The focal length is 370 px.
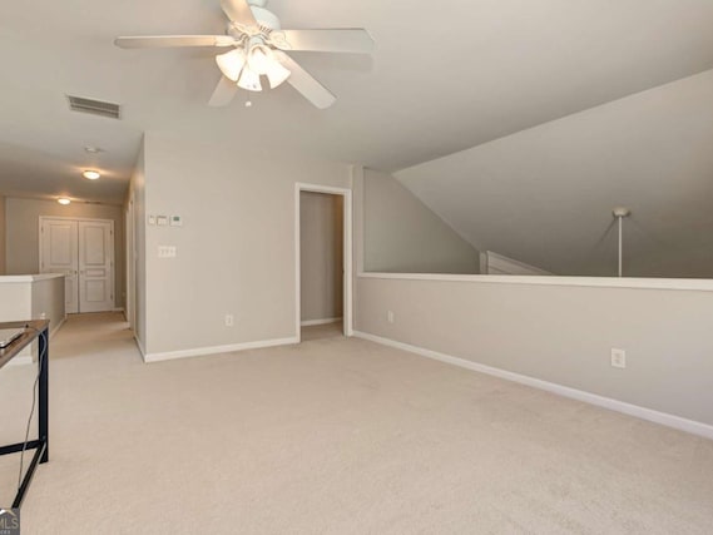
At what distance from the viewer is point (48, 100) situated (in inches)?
110

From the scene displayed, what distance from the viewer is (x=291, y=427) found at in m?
2.22

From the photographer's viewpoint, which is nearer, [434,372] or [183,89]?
[183,89]

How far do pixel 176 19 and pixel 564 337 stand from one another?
3233 millimetres

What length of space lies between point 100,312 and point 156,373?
522 cm

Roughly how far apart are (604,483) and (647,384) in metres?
1.07

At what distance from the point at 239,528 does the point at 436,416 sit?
140cm

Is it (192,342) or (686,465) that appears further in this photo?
(192,342)

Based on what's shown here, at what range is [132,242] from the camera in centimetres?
523

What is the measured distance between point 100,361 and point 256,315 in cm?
158

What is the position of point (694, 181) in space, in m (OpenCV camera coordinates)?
(2.96, -0.76, 3.41)

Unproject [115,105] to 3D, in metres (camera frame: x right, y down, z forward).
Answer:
(-1.94, -1.30, 2.93)

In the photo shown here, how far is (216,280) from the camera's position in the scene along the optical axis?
3980mm

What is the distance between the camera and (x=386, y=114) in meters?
3.20

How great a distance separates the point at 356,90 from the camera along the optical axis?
2737 mm

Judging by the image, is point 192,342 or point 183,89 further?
point 192,342

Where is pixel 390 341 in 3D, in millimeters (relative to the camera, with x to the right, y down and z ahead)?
(390, 874, 4435)

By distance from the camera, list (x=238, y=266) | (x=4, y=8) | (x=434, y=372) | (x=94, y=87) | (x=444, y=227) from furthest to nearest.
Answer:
(x=444, y=227) > (x=238, y=266) > (x=434, y=372) > (x=94, y=87) > (x=4, y=8)

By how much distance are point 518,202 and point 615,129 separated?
156cm

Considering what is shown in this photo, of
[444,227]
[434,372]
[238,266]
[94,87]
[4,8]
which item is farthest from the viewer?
[444,227]

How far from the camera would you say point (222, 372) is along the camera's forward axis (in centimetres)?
328

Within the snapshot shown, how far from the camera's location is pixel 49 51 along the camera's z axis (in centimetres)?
215

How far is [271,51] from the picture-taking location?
1846 mm
